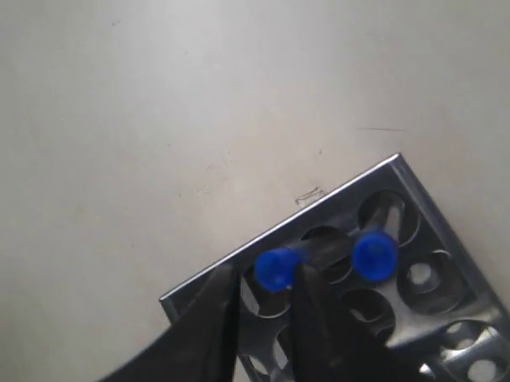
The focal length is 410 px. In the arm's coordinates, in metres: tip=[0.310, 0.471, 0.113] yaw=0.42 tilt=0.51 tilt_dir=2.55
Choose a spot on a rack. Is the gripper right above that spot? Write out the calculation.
Rack: at (361, 186)
Going straight down, the gripper lands at: (266, 293)
Offset right in the picture ≈ 0.026 m
Offset up in the picture ≈ 0.033 m
Picture right, in the arm's axes = (cos(yaw), sin(yaw)) = (cos(0.42), sin(0.42)) = (0.913, 0.408)
Picture up, in the arm's axes = (-sin(yaw), cos(yaw)) = (-0.408, 0.913)
Move = offset right * picture right + offset up * picture up = 0.026 * (0.913, 0.408) + 0.033 * (-0.408, 0.913) = (0.010, 0.041) m
Target = tip + move = (0.310, 0.471) + (0.010, 0.041) = (0.320, 0.512) m
Length of the move = sqrt(0.010^2 + 0.041^2) = 0.042 m
Lined up (within 0.02 m)? 0.042 >= 0.02, so no
